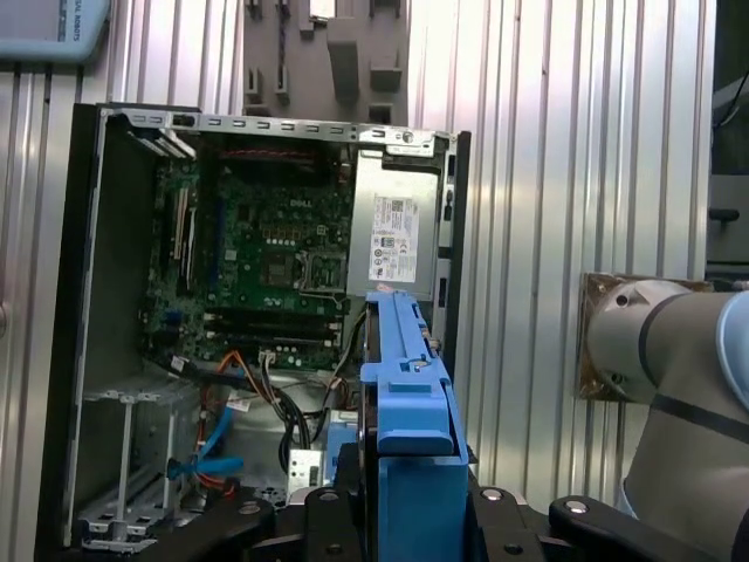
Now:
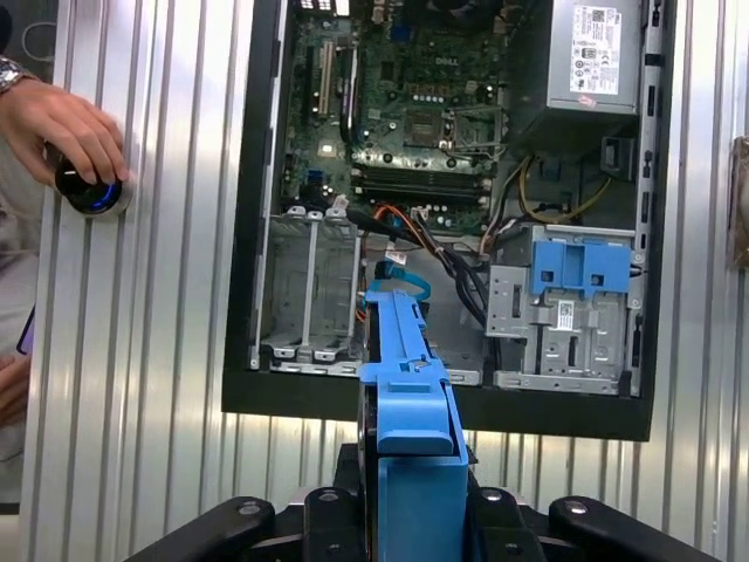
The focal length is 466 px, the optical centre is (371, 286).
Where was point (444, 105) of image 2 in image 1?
[297, 247]
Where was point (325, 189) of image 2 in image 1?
[182, 331]
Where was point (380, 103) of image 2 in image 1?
[237, 244]
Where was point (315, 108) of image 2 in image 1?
[171, 251]
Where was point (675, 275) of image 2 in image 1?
[526, 405]
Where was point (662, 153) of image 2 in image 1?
[451, 344]
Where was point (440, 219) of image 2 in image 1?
[291, 359]
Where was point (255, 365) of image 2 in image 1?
[67, 543]
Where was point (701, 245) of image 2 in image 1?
[551, 375]
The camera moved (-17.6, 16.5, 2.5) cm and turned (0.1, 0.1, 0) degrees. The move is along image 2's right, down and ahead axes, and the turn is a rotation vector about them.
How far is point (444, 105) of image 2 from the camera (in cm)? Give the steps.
Same point in image 1: (297, 247)
Lens distortion: small
With the camera's turn undone = (297, 247) rotated by (-0.1, -0.1, 0) degrees = (296, 248)
Disparity in x = 296 − 444 = -148 px
Pixels from centre = 296 − 371 = -75 px
Depth = (focal length × move right − pixels from centre × move ahead) / disparity = (466 × (-17.6) − (-75) × 2.5) / (-148) = (-8201.6 − (-187.5)) / (-148) = -8014.1 / (-148) = 54.1 cm
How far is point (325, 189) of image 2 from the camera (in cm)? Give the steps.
Same point in image 1: (182, 331)
Lens distortion: small
With the camera's turn undone = (182, 331) rotated by (-0.1, -0.1, 0) degrees = (181, 332)
Disparity in x = 181 − 325 = -144 px
Pixels from centre = 181 − 371 = -190 px
Depth = (focal length × move right − pixels from centre × move ahead) / disparity = (466 × (-17.6) − (-190) × 2.5) / (-144) = (-8201.6 − (-475)) / (-144) = -7726.6 / (-144) = 53.7 cm
